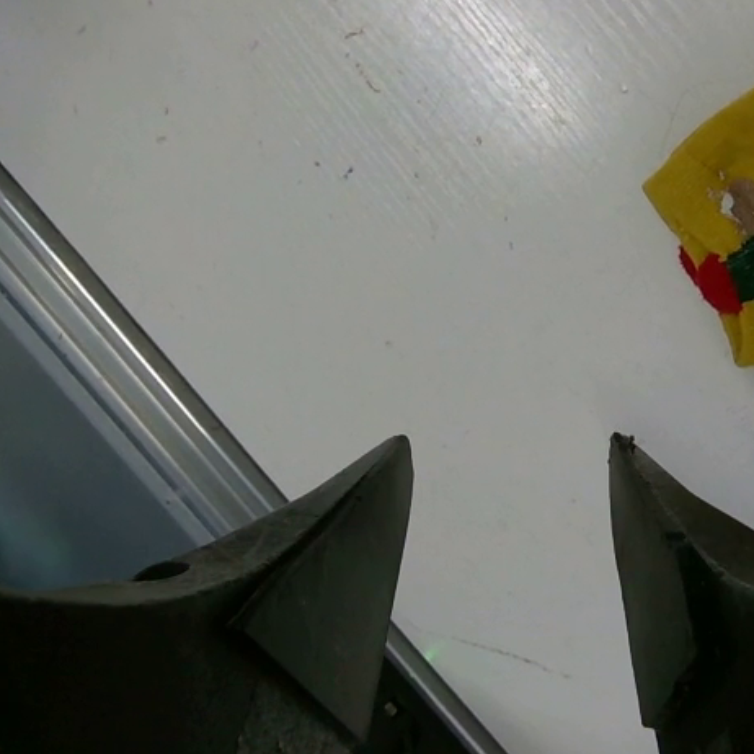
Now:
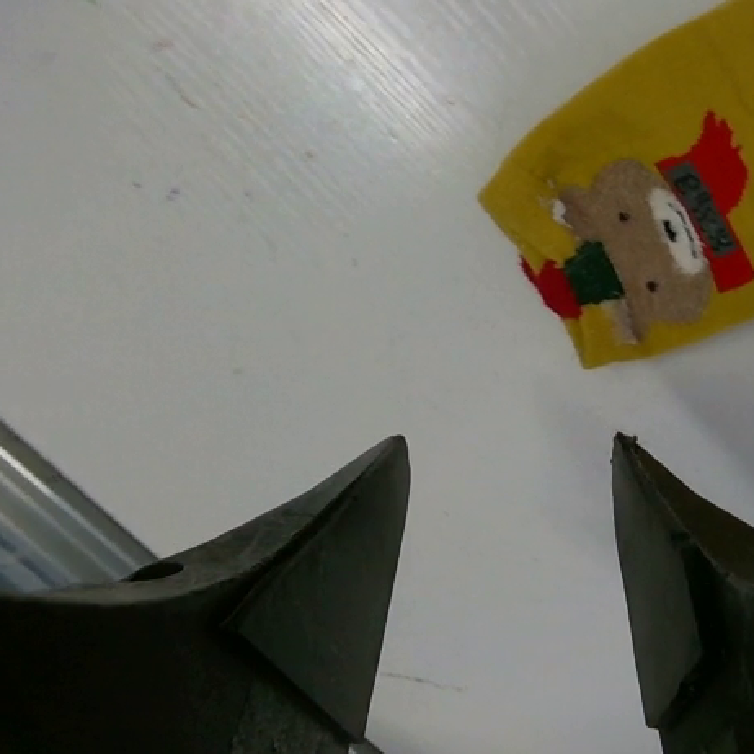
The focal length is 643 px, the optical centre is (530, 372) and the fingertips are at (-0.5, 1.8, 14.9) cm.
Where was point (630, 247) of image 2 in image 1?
out of view
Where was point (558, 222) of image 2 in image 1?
[726, 215]
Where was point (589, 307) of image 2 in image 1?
[750, 303]
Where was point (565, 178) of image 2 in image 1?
[737, 171]
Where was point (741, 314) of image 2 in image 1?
out of view
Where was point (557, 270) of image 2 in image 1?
[720, 263]
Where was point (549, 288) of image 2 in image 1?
[708, 281]
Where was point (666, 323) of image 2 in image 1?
out of view
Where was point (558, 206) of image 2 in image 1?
[727, 199]
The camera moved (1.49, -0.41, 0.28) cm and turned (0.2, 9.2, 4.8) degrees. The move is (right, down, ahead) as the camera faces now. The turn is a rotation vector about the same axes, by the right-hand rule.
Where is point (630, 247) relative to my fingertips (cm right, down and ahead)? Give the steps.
Same point in image 1: out of view, so can't triangulate
Depth ≈ 20.5 cm
Right of the camera = (x − centre x) × depth ÷ focal length = (630 − 530) × 20.5 ÷ 643 = 3.2 cm
Down from the camera = (y − centre y) × depth ÷ focal length = (247 − 372) × 20.5 ÷ 643 = -4.0 cm
Offset = (right, down, depth) − fingertips = (3.2, -4.0, 20.5) − (-0.5, 1.8, 14.9) = (3.7, -5.8, 5.6) cm
Is that point where the fingertips would close? no
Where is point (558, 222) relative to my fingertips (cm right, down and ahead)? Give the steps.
Same point in image 1: (726, 215)
Lens distortion: small
With the camera's turn undone = (726, 215) rotated by (-0.2, -9.2, -4.8) degrees = (604, 211)
Disparity in x = 604 − 558 = 46 px
Pixels from centre = 604 − 530 = 74 px
Depth = (focal length × move right − pixels from centre × move ahead) ÷ disparity = (643 × 1.49 − 74 × 0.28) ÷ 46 = (958.07 − 20.72) ÷ 46 = 937.35 ÷ 46 = 20.4 cm
Right of the camera = (x − centre x) × depth ÷ focal length = (558 − 530) × 20.4 ÷ 643 = 0.9 cm
Down from the camera = (y − centre y) × depth ÷ focal length = (222 − 372) × 20.4 ÷ 643 = -4.8 cm
Offset = (right, down, depth) − fingertips = (0.9, -4.8, 20.4) − (-0.5, 1.8, 14.9) = (1.4, -6.6, 5.5) cm
Is that point where the fingertips would close? no
